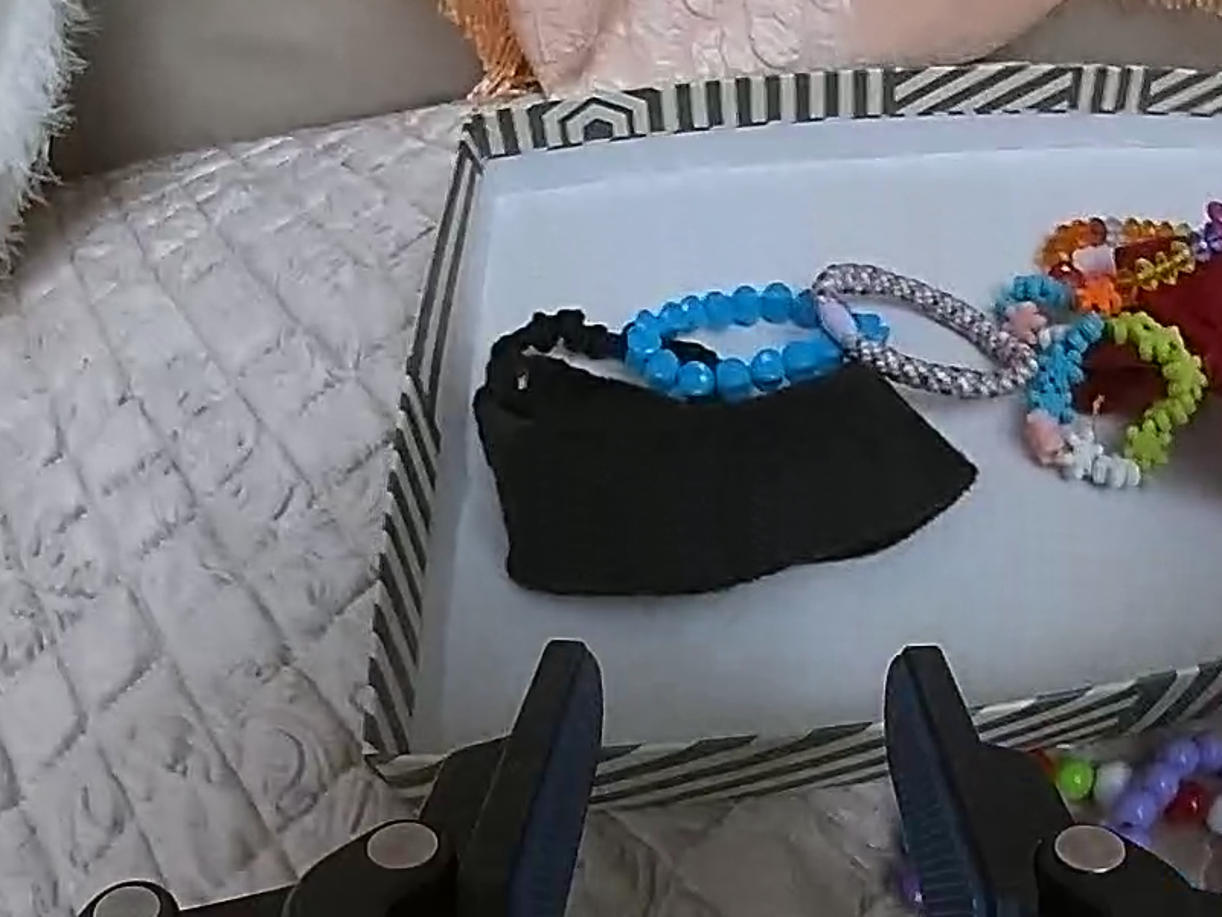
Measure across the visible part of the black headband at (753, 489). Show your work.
Actual size ≈ 10.0 cm
Edges: (480, 436), (926, 523)
Size in pixels = √((926 - 480)² + (523 - 436)²) = 454 px
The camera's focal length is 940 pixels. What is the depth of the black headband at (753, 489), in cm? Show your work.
Depth = focal length × actual size / size in pixels = 940 × 10.0 / 454 = 20.7 cm
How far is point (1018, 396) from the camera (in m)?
0.25
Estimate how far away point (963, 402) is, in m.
0.25
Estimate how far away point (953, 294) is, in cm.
28.0
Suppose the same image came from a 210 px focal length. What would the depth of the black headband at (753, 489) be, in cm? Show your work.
Depth = focal length × actual size / size in pixels = 210 × 10.0 / 454 = 4.6 cm
